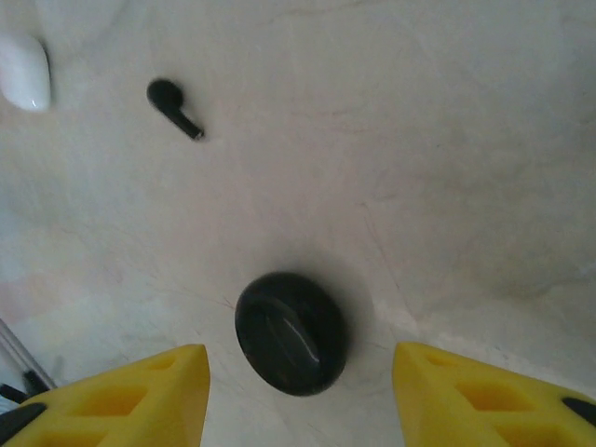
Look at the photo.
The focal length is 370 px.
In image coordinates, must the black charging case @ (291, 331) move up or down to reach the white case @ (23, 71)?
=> up
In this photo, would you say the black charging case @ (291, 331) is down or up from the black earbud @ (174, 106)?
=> down
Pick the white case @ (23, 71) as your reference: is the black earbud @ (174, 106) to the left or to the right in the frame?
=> right
